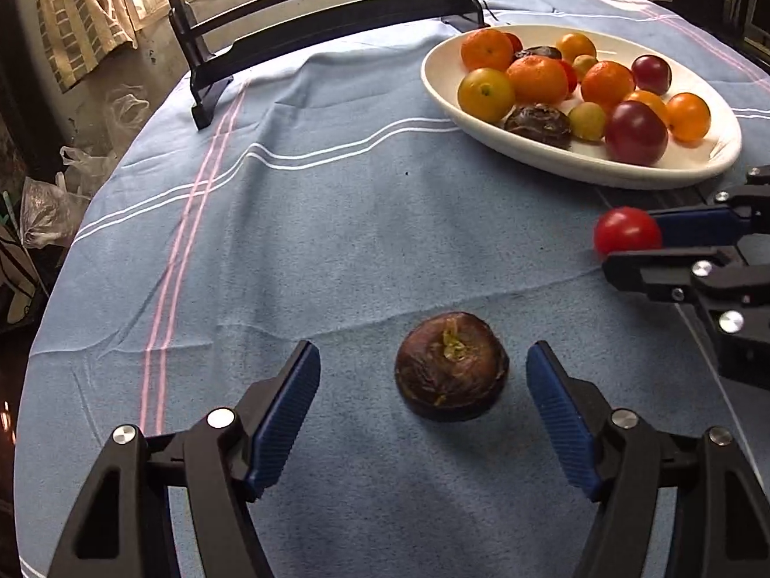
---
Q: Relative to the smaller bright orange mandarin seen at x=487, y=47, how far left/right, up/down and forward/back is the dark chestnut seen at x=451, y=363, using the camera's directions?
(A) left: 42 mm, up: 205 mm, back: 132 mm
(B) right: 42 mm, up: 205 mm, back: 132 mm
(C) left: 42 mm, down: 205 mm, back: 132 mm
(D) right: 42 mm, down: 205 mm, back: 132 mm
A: C
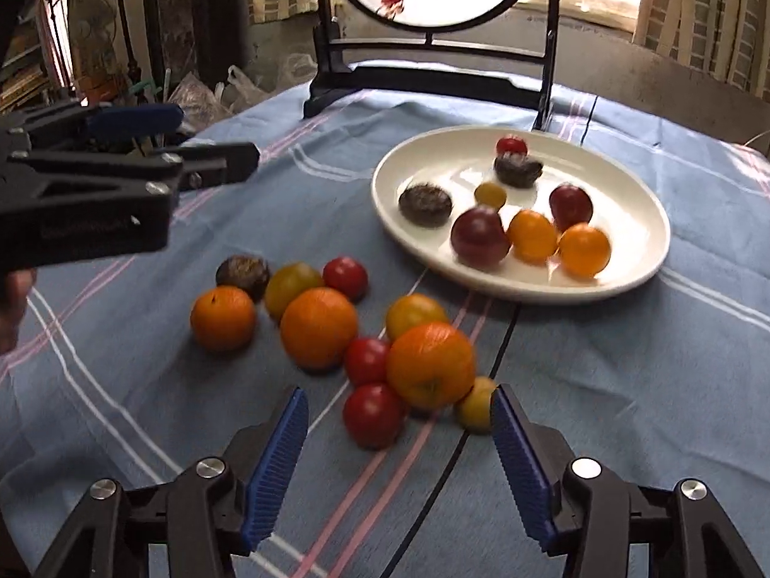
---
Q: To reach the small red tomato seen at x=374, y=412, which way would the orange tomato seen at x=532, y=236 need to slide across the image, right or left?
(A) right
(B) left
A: B
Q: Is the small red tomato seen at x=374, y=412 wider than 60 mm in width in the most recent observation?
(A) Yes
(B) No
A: B
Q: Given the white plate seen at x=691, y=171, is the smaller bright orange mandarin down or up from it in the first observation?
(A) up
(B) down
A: A
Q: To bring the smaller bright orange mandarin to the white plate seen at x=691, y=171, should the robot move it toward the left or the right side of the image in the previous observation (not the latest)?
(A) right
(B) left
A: A
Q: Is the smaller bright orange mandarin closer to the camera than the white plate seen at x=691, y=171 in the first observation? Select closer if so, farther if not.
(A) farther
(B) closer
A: A
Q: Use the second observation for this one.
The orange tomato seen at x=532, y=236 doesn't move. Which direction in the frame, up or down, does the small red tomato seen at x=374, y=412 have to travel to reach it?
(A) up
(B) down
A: A
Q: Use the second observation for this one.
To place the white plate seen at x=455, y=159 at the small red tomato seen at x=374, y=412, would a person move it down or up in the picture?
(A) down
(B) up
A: A
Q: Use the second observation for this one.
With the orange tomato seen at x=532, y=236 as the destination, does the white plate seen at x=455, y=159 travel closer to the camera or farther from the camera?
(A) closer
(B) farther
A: A
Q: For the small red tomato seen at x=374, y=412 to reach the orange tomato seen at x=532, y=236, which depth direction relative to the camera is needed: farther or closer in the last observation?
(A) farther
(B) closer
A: A
